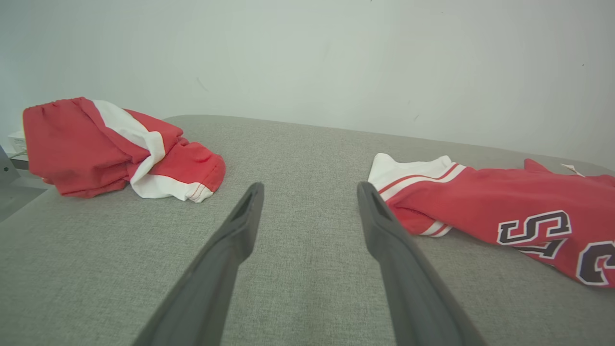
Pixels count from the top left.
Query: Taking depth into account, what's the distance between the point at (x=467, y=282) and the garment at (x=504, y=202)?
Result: Approximately 10 centimetres.
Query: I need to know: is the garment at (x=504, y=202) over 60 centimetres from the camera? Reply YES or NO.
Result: NO.
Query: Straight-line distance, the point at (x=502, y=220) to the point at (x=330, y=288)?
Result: Approximately 19 centimetres.
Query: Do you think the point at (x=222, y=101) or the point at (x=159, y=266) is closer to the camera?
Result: The point at (x=159, y=266).
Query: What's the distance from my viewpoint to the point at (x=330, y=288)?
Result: Approximately 20 centimetres.
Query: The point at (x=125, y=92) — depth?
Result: Approximately 65 centimetres.
